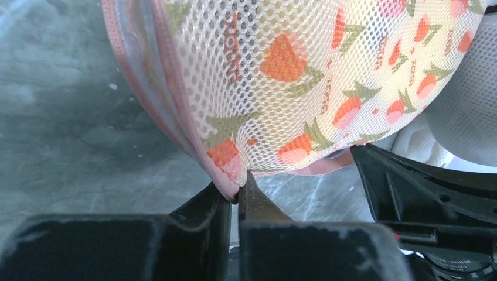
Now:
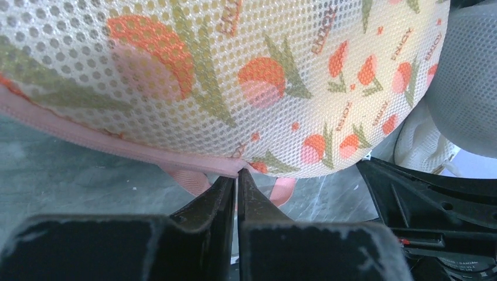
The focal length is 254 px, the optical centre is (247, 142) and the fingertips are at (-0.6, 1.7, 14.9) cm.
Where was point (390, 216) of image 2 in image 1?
[381, 208]
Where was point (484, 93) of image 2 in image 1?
[483, 99]
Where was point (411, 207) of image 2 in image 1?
[404, 199]
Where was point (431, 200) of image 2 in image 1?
[428, 191]
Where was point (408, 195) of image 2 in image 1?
[403, 185]
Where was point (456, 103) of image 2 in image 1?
[454, 109]
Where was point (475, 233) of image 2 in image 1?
[471, 228]
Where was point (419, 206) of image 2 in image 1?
[413, 197]
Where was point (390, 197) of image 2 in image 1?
[383, 187]
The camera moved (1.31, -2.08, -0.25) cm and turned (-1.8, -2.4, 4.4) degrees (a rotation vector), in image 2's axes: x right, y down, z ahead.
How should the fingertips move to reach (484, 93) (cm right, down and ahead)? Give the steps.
Match in image 1: (483, 99)
Lens distortion: small
Corrected for the turn = (483, 99) rotated by (1.8, 2.4, -4.4) degrees = (501, 69)
Disparity in y = 69 − 93 = -24 px
Pixels from centre = 69 − 142 = -73 px
Depth = (focal length × move down − pixels from centre × move ahead) / disparity = (254 × (-2.08) − (-73) × (-0.25)) / (-24) = (-528.32 − 18.25) / (-24) = -546.57 / (-24) = 22.8 cm
Right of the camera ≈ 21.6 cm
Down from the camera ≈ -4.4 cm
Offset = (right, down, depth) − fingertips = (21.6, -4.4, 22.8) − (-0.6, 1.7, 14.9) = (22.2, -6.1, 7.9) cm
Between the fingers? no
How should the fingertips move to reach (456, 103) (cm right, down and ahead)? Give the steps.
Match in image 1: (454, 109)
Lens distortion: small
Corrected for the turn = (454, 109) rotated by (1.8, 2.4, -4.4) degrees = (470, 83)
Disparity in y = 83 − 103 = -20 px
Pixels from centre = 83 − 142 = -59 px
Depth = (focal length × move down − pixels from centre × move ahead) / disparity = (254 × (-2.08) − (-59) × (-0.25)) / (-20) = (-528.32 − 14.75) / (-20) = -543.07 / (-20) = 27.2 cm
Right of the camera ≈ 22.7 cm
Down from the camera ≈ -4.2 cm
Offset = (right, down, depth) − fingertips = (22.7, -4.2, 27.2) − (-0.6, 1.7, 14.9) = (23.3, -5.9, 12.3) cm
Between the fingers? no
